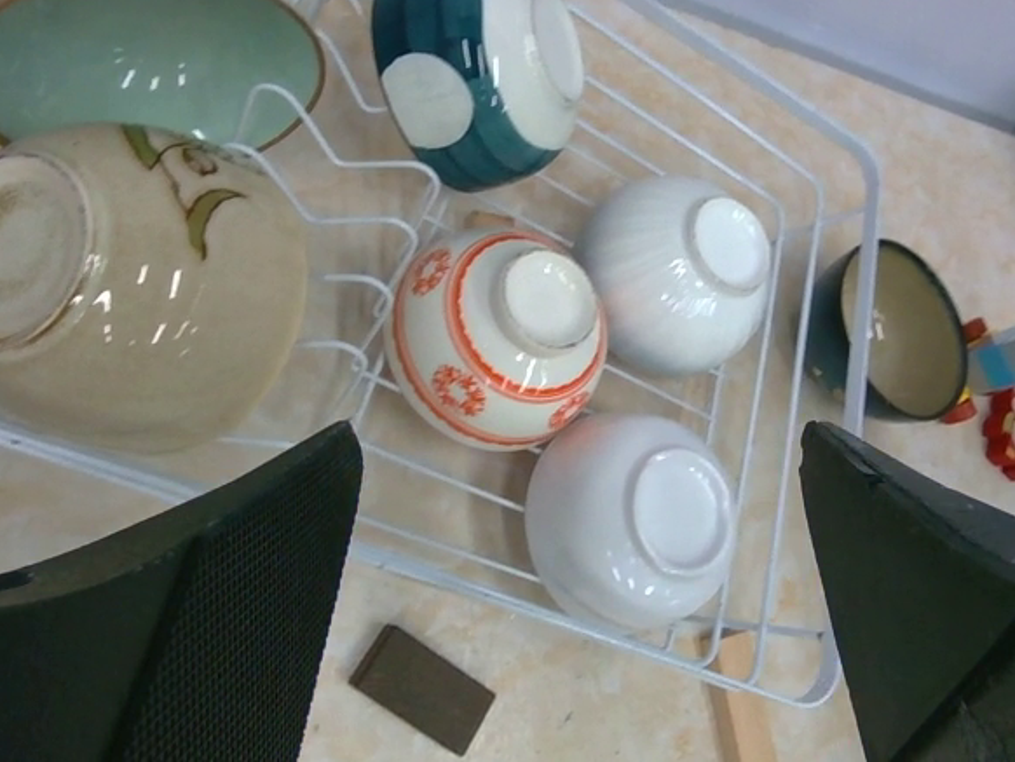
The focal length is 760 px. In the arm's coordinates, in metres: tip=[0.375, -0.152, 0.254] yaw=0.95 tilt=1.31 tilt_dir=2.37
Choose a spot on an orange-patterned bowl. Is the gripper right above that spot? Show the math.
Orange-patterned bowl: at (494, 347)
Going straight down, the gripper lands at: (320, 560)
Error right in the picture ≈ 0.046 m
Error up in the picture ≈ 0.084 m
Picture right, in the arm's axes = (cos(yaw), sin(yaw)) = (cos(0.95), sin(0.95)) = (0.582, 0.813)
Picture up, in the arm's axes = (-sin(yaw), cos(yaw)) = (-0.813, 0.582)
Move = error right × picture right + error up × picture up = 0.046 × (0.582, 0.813) + 0.084 × (-0.813, 0.582) = (-0.042, 0.086) m
New position = tip + move = (0.375, -0.152) + (-0.042, 0.086) = (0.333, -0.066) m
Length of the move = √((-0.042)² + 0.086²) = 0.096 m
Lined up (within 0.02 m)? 0.096 ≥ 0.02, so no
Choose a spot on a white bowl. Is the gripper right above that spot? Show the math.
White bowl: at (626, 487)
Going straight down, the gripper lands at: (320, 560)
Error right in the picture ≈ 0.113 m
Error up in the picture ≈ 0.031 m
Picture right, in the arm's axes = (cos(yaw), sin(yaw)) = (cos(0.95), sin(0.95)) = (0.582, 0.813)
Picture up, in the arm's axes = (-sin(yaw), cos(yaw)) = (-0.813, 0.582)
Move = error right × picture right + error up × picture up = 0.113 × (0.582, 0.813) + 0.031 × (-0.813, 0.582) = (0.041, 0.110) m
New position = tip + move = (0.375, -0.152) + (0.041, 0.110) = (0.416, -0.042) m
Length of the move = √(0.041² + 0.110²) = 0.117 m
Lined up (within 0.02 m)? 0.117 ≥ 0.02, so no
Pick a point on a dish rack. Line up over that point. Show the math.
Dish rack: at (442, 499)
Going straight down, the gripper lands at: (320, 560)
Error right in the picture ≈ 0.054 m
Error up in the picture ≈ 0.033 m
Picture right, in the arm's axes = (cos(yaw), sin(yaw)) = (cos(0.95), sin(0.95)) = (0.582, 0.813)
Picture up, in the arm's axes = (-sin(yaw), cos(yaw)) = (-0.813, 0.582)
Move = error right × picture right + error up × picture up = 0.054 × (0.582, 0.813) + 0.033 × (-0.813, 0.582) = (0.005, 0.063) m
New position = tip + move = (0.375, -0.152) + (0.005, 0.063) = (0.380, -0.089) m
Length of the move = √(0.005² + 0.063²) = 0.063 m
Lined up already (within 0.02 m)? 0.063 ≥ 0.02, so no
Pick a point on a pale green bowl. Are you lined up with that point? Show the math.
Pale green bowl: at (135, 28)
Going straight down, the gripper lands at: (320, 560)
Error right in the picture ≈ -0.113 m
Error up in the picture ≈ 0.180 m
Picture right, in the arm's axes = (cos(yaw), sin(yaw)) = (cos(0.95), sin(0.95)) = (0.582, 0.813)
Picture up, in the arm's axes = (-sin(yaw), cos(yaw)) = (-0.813, 0.582)
Move = error right × picture right + error up × picture up = -0.113 × (0.582, 0.813) + 0.180 × (-0.813, 0.582) = (-0.212, 0.013) m
New position = tip + move = (0.375, -0.152) + (-0.212, 0.013) = (0.163, -0.139) m
Length of the move = √((-0.212)² + 0.013²) = 0.212 m
Lined up (within 0.02 m)? 0.212 ≥ 0.02, so no
